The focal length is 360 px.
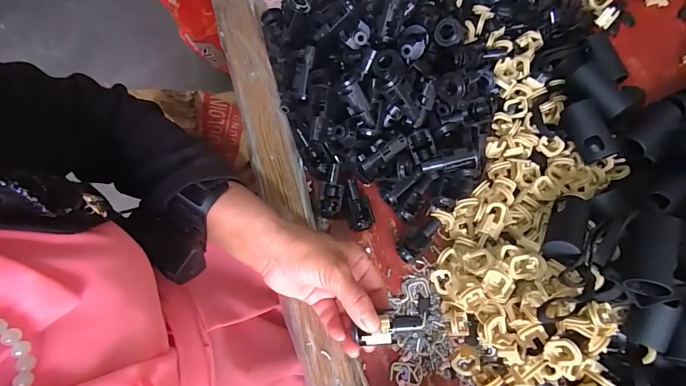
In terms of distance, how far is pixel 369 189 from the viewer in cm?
38.7

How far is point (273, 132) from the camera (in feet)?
1.278

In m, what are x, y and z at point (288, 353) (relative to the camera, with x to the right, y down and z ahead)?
(-0.061, 0.182, 0.405)

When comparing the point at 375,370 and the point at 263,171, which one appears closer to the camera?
the point at 375,370

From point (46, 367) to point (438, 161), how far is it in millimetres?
314

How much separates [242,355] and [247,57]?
0.320 m

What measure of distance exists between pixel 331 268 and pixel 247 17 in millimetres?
336

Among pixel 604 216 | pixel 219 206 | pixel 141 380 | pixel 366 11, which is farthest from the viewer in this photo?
pixel 366 11

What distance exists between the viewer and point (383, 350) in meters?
0.343

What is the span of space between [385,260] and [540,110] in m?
0.239

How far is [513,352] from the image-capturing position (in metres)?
0.306

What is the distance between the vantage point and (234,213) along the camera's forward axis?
0.279m

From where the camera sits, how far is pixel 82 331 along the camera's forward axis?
7.05 inches

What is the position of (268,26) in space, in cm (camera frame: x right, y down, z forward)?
(-8.9, -19.8, 42.3)

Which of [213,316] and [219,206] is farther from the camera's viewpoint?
[213,316]

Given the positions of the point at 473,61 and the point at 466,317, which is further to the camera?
the point at 473,61

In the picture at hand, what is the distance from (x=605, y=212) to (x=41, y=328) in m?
0.415

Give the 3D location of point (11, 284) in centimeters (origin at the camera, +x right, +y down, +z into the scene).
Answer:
(-15.1, 4.2, 16.2)

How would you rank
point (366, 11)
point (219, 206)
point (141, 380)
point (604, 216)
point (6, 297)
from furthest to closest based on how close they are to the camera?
point (366, 11) > point (604, 216) > point (219, 206) > point (141, 380) > point (6, 297)

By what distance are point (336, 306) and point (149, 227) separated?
0.165m

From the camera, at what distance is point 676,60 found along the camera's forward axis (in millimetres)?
437

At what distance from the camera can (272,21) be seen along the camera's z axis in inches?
16.32

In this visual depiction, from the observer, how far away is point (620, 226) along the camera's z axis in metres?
0.308
